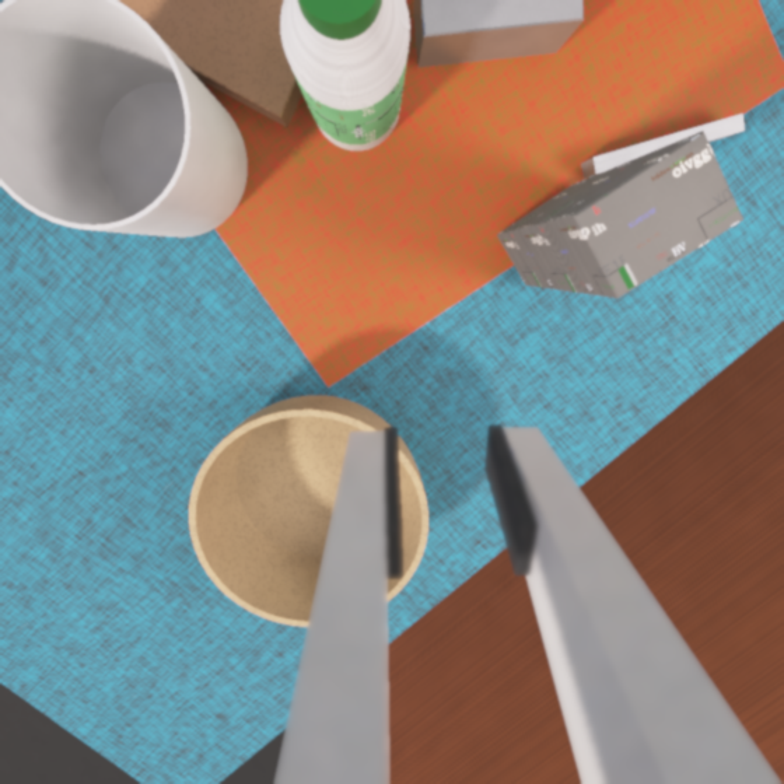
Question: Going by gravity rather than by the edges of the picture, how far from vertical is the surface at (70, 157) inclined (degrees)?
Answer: 1

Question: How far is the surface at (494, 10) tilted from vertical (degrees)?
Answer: 90

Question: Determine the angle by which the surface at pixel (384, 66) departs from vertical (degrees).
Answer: 25

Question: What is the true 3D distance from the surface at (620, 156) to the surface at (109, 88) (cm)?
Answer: 28

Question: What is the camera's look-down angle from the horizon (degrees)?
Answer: 76

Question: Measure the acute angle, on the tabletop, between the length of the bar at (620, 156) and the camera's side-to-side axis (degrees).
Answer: 16

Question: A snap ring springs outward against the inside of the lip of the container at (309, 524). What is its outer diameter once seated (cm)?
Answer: 13

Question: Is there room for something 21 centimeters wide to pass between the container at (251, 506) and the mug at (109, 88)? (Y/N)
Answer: N

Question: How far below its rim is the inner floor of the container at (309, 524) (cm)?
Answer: 6

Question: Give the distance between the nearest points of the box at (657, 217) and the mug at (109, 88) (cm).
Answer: 15

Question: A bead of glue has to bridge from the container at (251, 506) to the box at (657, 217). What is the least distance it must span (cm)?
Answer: 12

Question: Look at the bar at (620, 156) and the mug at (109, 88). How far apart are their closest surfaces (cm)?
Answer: 20

